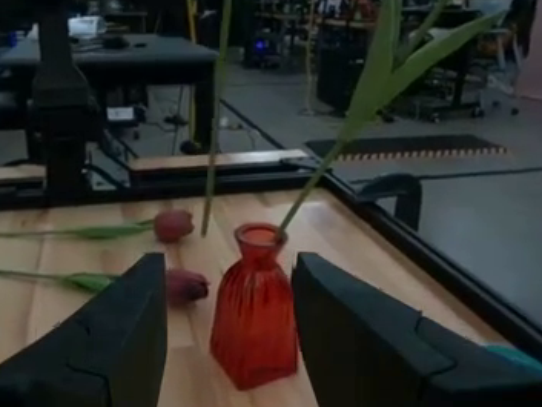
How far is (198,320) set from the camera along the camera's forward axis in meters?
0.43

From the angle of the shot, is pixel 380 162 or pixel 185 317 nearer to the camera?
pixel 185 317

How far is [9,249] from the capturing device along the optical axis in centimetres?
51.1

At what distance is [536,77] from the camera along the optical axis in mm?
4638

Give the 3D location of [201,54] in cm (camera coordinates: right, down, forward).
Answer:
(-14.6, -31.4, 103.3)

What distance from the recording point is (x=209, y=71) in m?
1.04

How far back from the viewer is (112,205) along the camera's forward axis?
633 mm

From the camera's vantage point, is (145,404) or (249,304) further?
(249,304)

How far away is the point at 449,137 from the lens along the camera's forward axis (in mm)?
3910

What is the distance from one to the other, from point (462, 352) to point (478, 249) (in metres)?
2.45

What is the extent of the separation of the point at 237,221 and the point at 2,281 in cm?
27.6

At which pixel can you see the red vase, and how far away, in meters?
[252, 324], 0.354 meters

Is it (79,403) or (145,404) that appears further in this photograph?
(145,404)

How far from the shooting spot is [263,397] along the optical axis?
35.7 centimetres

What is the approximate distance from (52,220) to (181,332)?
0.884 ft

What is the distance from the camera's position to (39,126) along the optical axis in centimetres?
57.0

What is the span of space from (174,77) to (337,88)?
3.74 meters

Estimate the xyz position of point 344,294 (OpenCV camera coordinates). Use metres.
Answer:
(0.012, 0.015, 0.086)
